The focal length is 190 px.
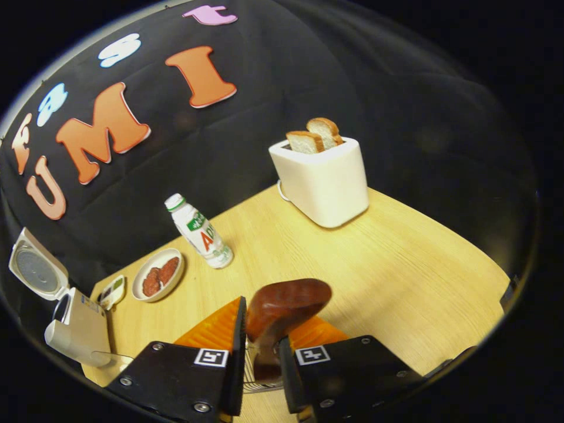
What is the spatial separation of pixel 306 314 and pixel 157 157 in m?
0.654

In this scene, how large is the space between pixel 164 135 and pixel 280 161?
42.2 centimetres

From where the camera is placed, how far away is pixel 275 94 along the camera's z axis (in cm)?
56.8

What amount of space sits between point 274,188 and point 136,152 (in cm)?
49.1

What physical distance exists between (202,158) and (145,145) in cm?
20.8

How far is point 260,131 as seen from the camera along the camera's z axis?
619 mm

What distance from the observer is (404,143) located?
57.3 cm

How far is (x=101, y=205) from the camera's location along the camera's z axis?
463 millimetres

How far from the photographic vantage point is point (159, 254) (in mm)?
471

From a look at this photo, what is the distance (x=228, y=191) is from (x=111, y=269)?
0.752 meters

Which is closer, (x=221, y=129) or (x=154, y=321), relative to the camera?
(x=154, y=321)

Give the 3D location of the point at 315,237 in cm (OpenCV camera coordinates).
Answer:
(6.6, 5.6, 36.4)

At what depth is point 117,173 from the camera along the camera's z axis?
44.9cm

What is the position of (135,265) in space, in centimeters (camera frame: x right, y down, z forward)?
(-53.8, 23.0, 52.0)

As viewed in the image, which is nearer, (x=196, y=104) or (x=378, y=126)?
(x=196, y=104)

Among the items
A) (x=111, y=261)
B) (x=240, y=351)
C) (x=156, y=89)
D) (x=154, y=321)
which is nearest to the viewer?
(x=240, y=351)

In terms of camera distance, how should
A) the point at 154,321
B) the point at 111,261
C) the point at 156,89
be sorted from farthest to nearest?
the point at 111,261, the point at 156,89, the point at 154,321

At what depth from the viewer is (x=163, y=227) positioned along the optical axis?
62.0 cm

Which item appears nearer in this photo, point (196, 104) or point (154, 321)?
point (154, 321)

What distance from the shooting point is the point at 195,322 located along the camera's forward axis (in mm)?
264

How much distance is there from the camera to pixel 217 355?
0.058 m

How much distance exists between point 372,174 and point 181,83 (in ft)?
2.847

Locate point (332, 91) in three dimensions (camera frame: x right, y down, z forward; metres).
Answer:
(0.234, -0.565, 0.621)
